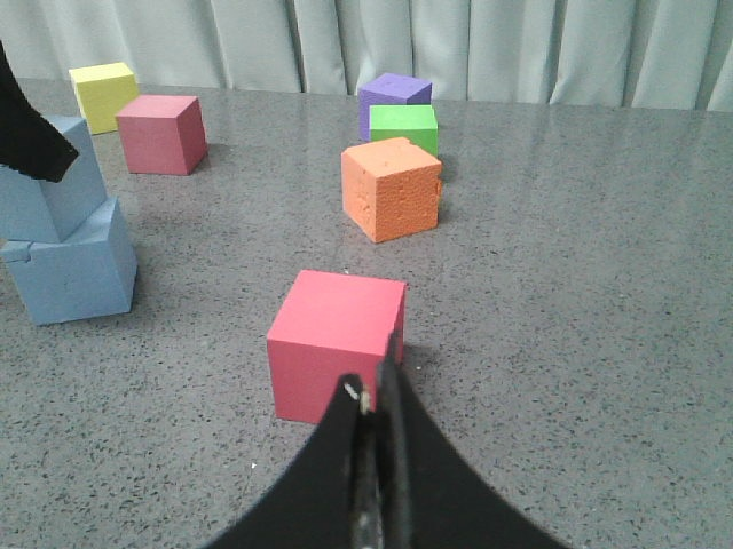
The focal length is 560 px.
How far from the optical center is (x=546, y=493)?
27.5cm

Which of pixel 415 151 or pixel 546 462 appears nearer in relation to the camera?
pixel 546 462

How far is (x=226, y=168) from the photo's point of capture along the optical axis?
0.581 metres

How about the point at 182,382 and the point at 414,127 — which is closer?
the point at 182,382

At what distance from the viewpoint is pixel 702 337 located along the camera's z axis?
36.5 centimetres

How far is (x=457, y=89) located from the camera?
2.439 feet

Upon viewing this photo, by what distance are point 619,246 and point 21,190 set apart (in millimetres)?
425

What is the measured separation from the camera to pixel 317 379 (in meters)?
0.289

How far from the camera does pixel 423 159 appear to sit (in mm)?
451

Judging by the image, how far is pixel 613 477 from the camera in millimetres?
282

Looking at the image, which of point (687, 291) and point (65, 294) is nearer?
point (65, 294)

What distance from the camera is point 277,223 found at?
0.489 metres

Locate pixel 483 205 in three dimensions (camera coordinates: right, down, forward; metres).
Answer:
(0.110, -0.051, 0.513)

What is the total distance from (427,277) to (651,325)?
0.499ft

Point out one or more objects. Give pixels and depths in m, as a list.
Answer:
- red cube [163, 135]: 0.544 m
- pink cube [335, 357]: 0.278 m

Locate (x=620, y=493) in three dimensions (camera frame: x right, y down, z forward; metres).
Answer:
(0.124, 0.112, 0.275)

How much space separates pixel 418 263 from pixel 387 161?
0.281ft

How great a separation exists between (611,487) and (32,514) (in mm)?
278
